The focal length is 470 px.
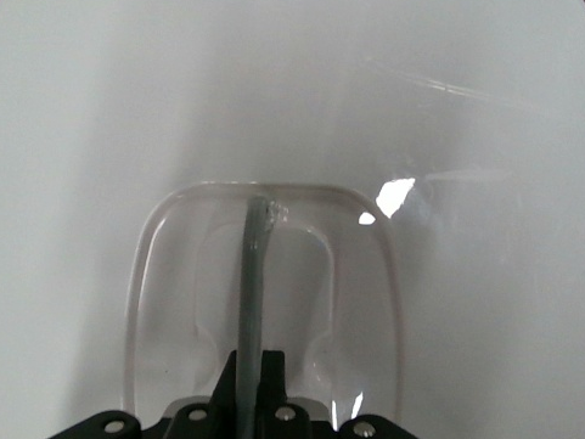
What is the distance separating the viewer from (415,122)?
0.17 m

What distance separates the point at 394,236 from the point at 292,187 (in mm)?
40

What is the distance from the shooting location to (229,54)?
0.543 feet

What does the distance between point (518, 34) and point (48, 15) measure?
0.536 ft

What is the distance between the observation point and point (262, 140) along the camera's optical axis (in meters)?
0.17

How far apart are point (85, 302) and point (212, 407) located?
0.07 m

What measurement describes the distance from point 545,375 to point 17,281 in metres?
0.19

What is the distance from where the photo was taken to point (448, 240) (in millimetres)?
165

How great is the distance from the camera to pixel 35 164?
16.6 centimetres

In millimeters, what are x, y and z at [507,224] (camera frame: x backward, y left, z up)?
(-163, -74, -2)

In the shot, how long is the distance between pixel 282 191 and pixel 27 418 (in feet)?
0.39

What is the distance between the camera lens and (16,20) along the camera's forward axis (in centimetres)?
16.0

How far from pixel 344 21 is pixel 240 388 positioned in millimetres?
125

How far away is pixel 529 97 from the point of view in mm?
160

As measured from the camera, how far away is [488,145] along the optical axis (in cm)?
16.4

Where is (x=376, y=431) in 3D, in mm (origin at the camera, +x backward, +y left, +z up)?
(-111, -19, -49)

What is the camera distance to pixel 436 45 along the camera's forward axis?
162mm

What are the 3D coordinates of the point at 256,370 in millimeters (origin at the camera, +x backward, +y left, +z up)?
(-137, 11, -43)
